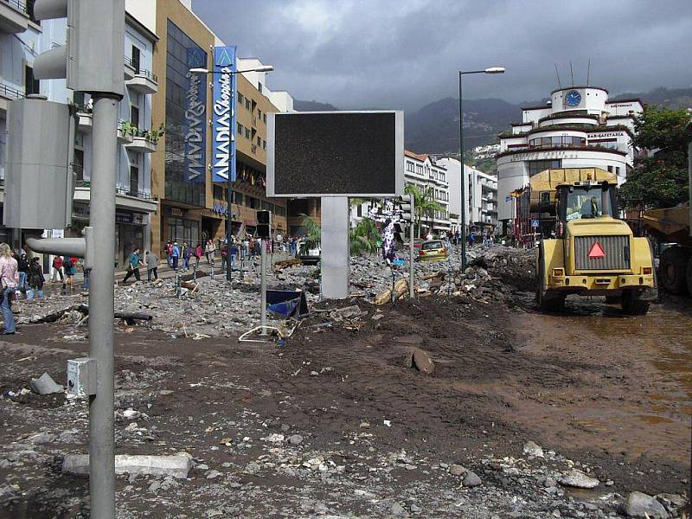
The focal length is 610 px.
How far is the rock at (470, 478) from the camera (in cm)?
490.0
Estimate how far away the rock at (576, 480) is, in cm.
493.4
